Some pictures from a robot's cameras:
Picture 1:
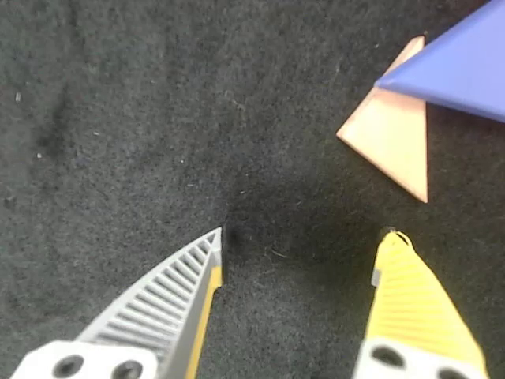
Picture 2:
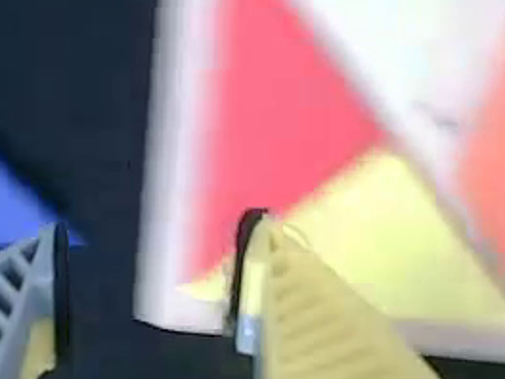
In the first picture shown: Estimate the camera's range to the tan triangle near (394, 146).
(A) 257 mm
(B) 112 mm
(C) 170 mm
B
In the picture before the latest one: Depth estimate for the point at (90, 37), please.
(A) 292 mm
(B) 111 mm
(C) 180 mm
B
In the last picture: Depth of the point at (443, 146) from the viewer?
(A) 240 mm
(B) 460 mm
A
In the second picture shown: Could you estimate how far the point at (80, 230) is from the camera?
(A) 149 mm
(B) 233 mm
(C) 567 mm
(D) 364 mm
B
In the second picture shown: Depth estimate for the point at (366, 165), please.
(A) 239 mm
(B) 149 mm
A
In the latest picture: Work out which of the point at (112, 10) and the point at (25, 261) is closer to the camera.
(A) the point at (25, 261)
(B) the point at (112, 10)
A
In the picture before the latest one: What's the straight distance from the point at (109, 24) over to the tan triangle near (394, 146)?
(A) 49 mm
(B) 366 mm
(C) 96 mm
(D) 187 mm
C
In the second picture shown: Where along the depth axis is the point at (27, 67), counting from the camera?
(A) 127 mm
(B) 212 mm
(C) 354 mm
B
